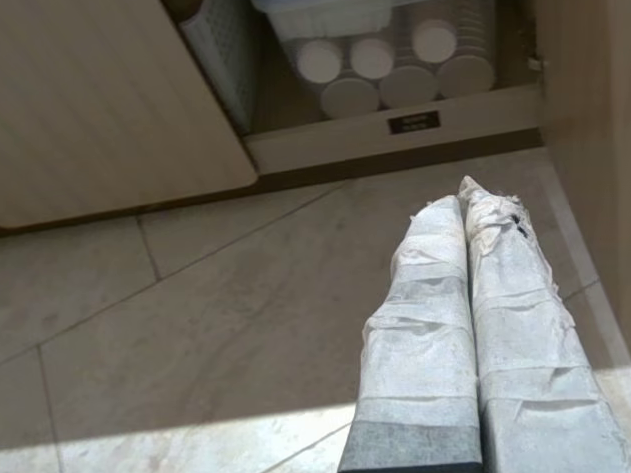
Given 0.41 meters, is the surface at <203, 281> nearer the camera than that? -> No.
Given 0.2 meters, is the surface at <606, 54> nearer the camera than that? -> No.
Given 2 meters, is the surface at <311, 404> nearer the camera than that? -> Yes.
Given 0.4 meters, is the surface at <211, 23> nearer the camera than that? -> No.
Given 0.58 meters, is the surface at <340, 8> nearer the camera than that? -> No.
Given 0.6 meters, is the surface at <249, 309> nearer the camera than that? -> No.
